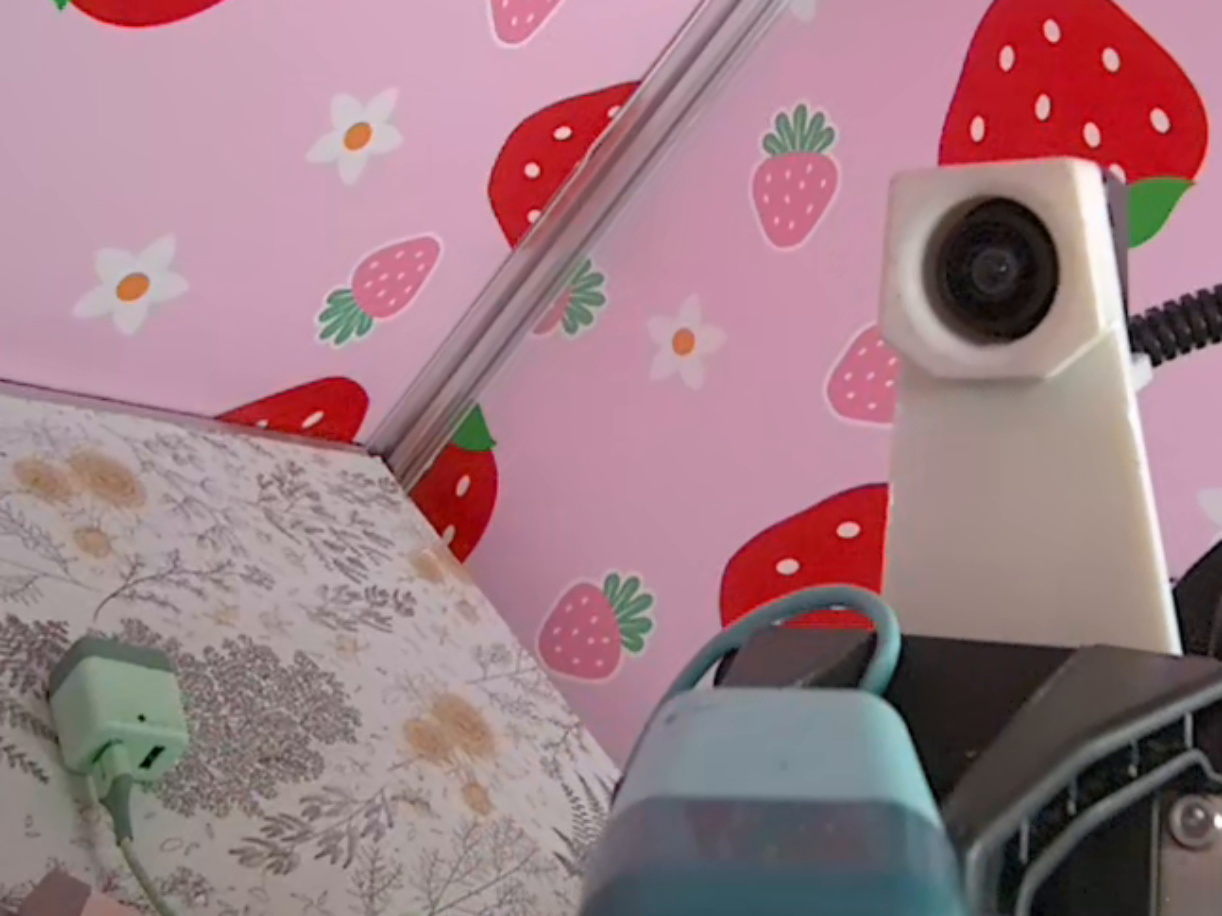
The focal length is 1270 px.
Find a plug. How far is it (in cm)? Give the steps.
Pixel: (114, 697)
Opposite edges: (101, 634), (133, 786)
Apparent size = √((133 - 101)² + (786 - 634)²) = 155 px
Physical size ≈ 5.7 cm
Distance from the camera = focal length · physical size / apparent size = 1270 · 5.7 / 155 = 46.7 cm
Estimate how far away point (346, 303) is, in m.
0.838
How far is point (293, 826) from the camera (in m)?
0.546
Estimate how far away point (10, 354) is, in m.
0.676
